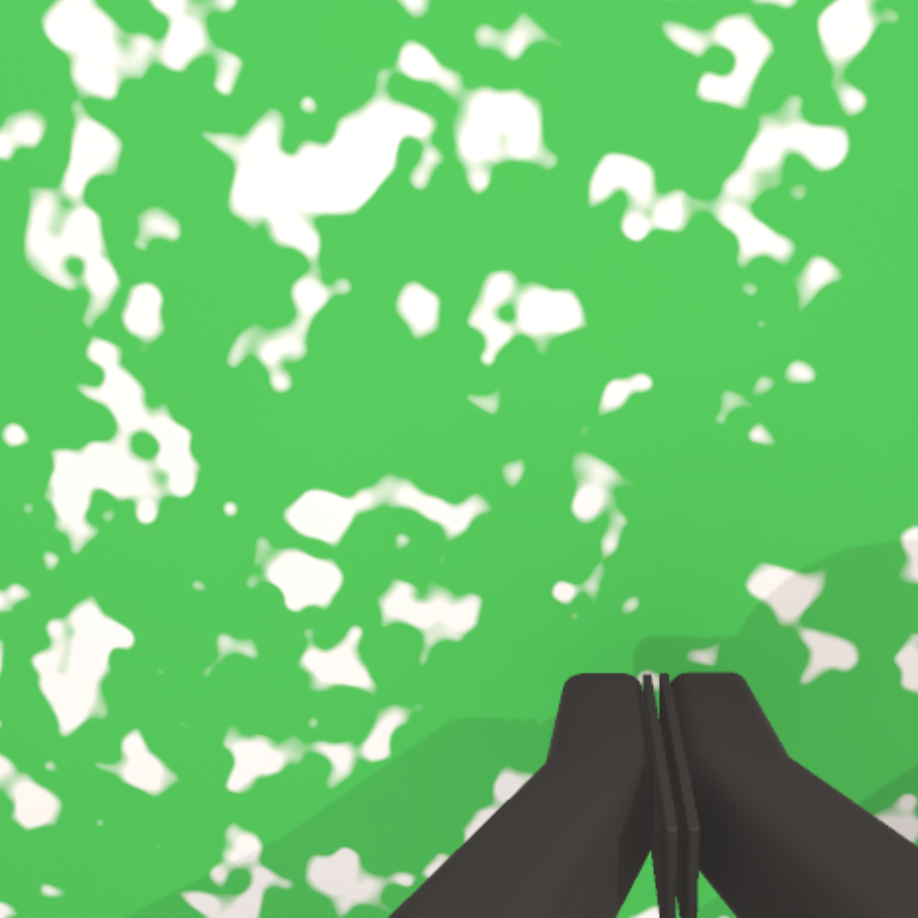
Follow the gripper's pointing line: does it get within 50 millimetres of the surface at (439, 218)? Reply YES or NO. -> NO
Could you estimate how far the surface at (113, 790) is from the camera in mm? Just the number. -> 134
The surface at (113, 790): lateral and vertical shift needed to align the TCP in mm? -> left: 74, then down: 20
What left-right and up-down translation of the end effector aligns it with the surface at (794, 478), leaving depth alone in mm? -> right: 17, then up: 28
